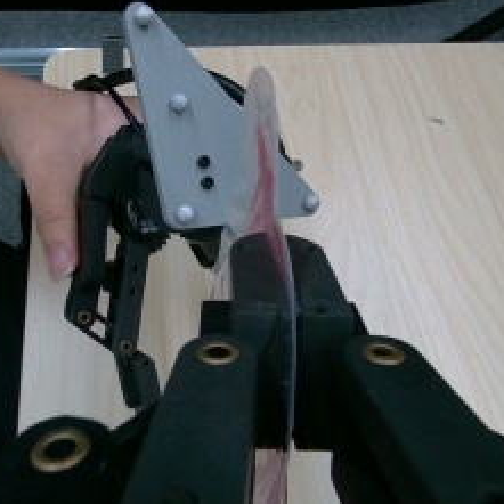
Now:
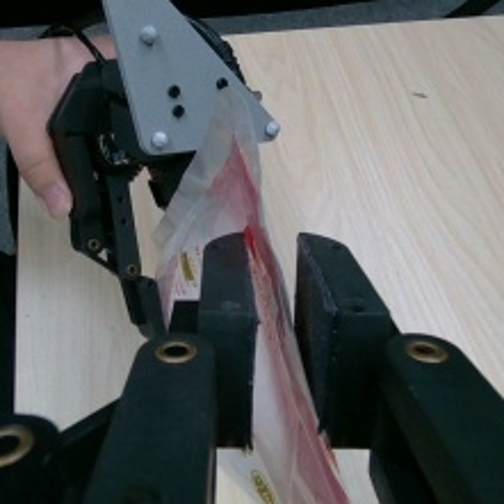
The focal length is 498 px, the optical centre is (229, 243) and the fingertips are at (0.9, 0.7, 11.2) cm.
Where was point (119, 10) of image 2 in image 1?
[149, 75]
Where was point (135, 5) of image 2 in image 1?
[166, 71]
